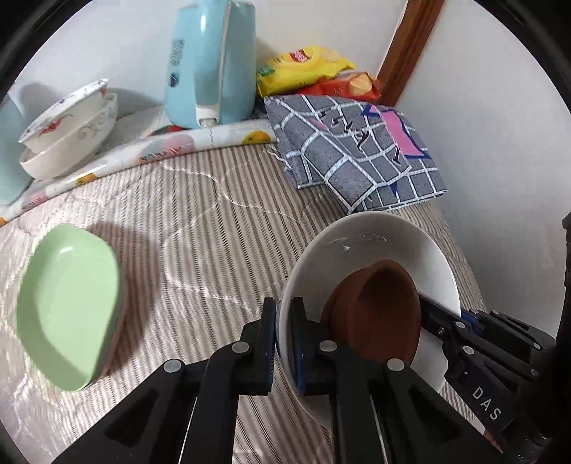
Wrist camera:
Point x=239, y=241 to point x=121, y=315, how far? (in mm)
130
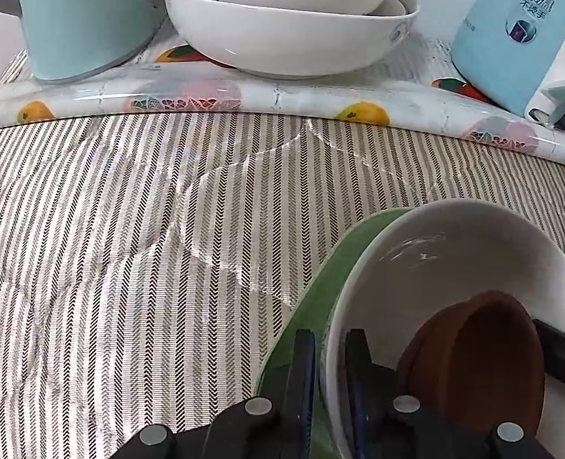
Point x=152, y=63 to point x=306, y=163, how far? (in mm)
160
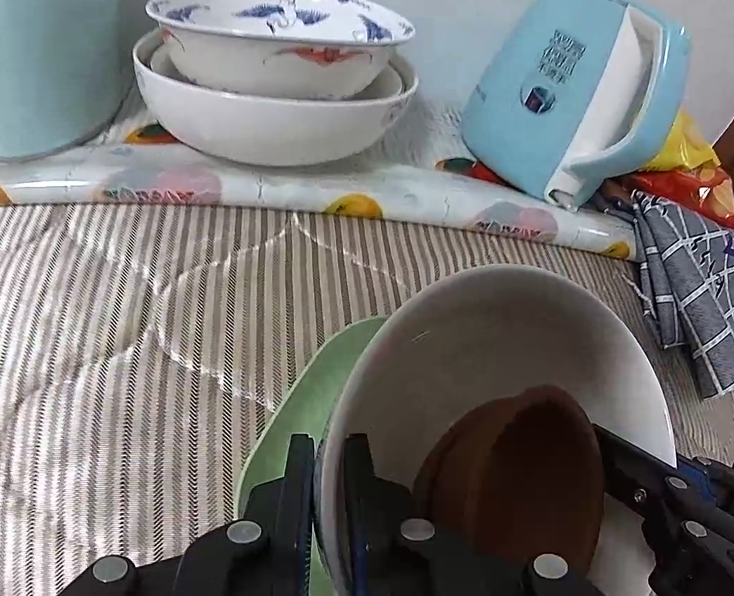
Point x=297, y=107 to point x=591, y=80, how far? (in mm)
226
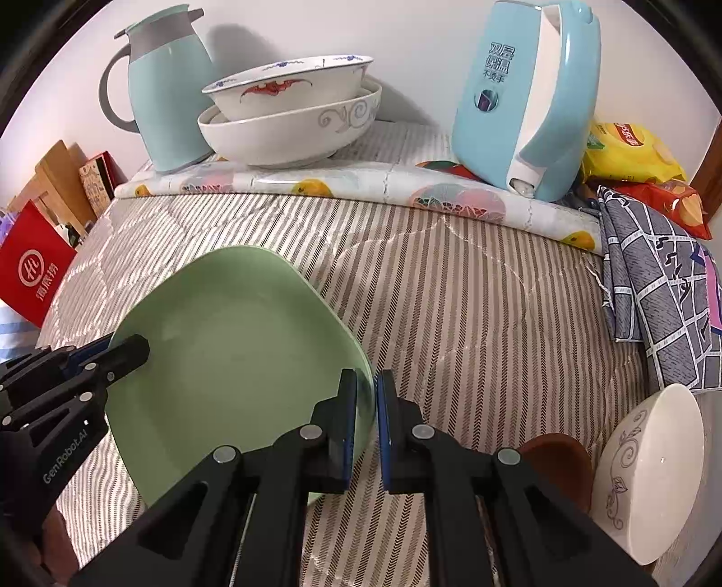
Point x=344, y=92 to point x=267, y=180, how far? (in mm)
109
